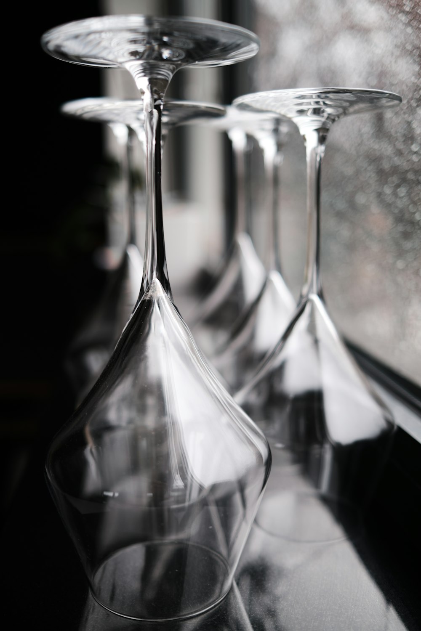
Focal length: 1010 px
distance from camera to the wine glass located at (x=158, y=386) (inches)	15
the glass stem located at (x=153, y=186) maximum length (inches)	3
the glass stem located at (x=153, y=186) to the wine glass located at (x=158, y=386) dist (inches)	3
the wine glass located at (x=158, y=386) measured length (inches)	9
